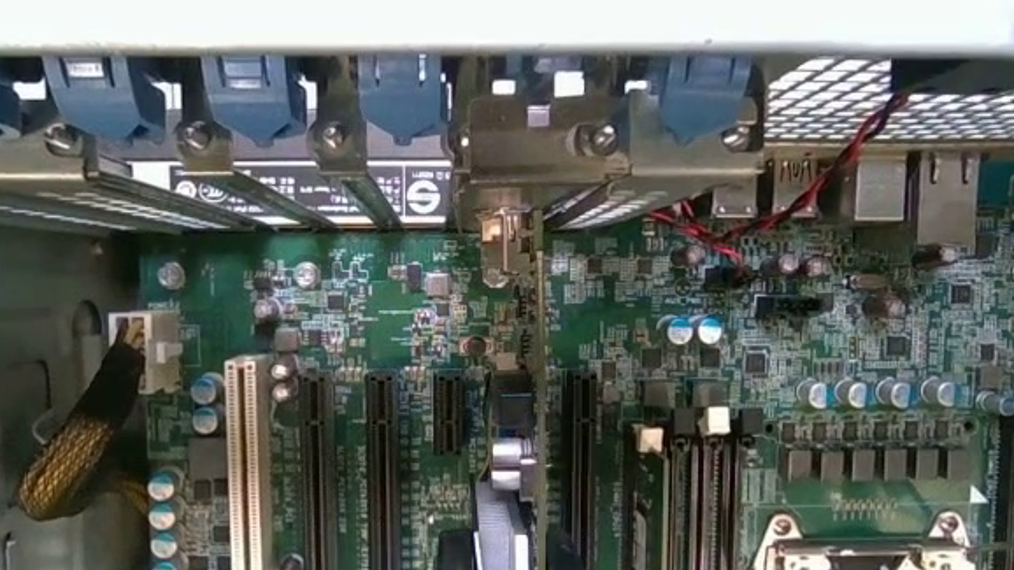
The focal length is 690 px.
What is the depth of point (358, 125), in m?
0.102
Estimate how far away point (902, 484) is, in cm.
22.2
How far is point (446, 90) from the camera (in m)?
0.097
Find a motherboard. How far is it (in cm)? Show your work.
Location: (776, 420)
Opposite edges: (151, 480), (999, 446)
Span in the image = sqrt((999 - 151)**2 + (480 - 446)**2) = 849 px
Real span ~ 27.1 cm
Distance = focal length * real span / span in the image = 690 * 27.1 / 849 = 22.0 cm
